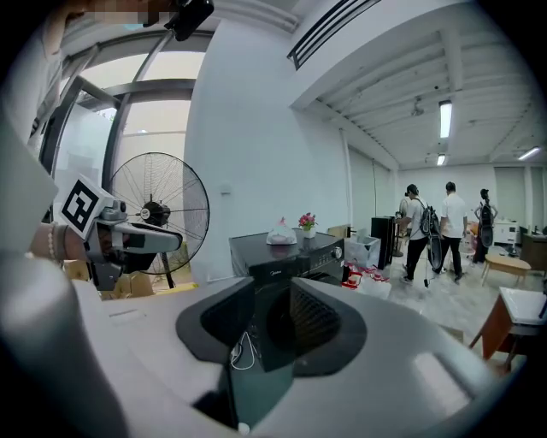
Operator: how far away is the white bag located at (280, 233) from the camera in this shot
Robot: around 65.0 cm
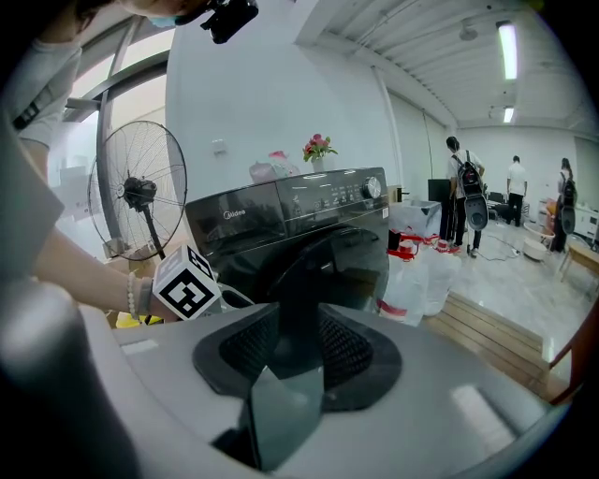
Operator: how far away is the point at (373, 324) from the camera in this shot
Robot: around 7.0 cm
